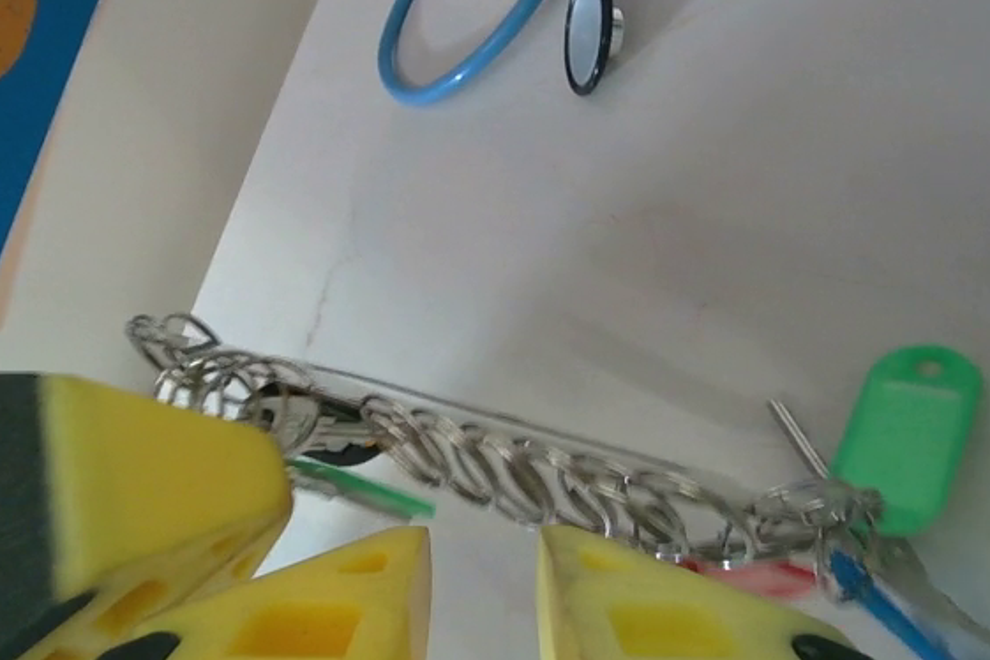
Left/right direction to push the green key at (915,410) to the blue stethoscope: left.
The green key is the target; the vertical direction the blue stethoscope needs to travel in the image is down.
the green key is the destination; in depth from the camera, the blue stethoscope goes closer
